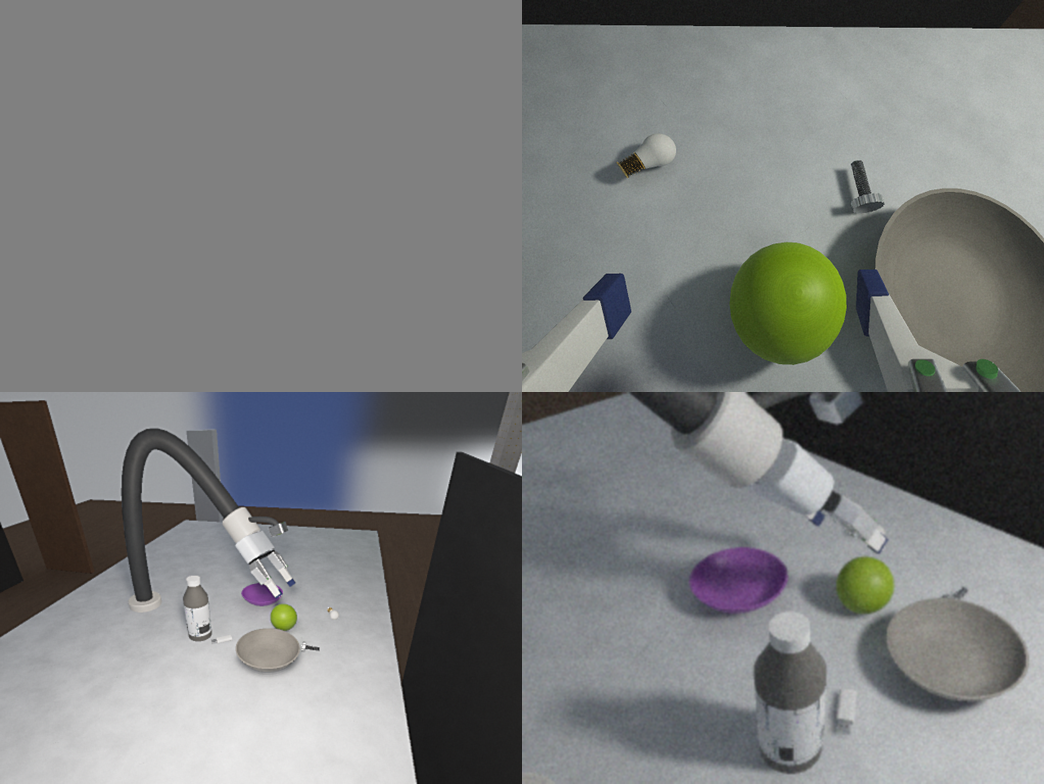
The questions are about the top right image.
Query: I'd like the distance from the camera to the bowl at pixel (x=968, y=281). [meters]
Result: Roughly 0.245m from the viewpoint.
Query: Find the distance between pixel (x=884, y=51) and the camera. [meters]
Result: 0.336m or so.
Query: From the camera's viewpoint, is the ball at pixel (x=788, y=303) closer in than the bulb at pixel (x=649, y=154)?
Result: yes
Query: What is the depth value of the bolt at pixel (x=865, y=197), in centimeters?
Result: 23.9cm from the camera.
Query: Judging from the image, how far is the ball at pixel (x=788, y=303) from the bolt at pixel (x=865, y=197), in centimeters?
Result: That's roughly 11.0cm.
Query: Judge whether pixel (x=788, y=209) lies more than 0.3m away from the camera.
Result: no
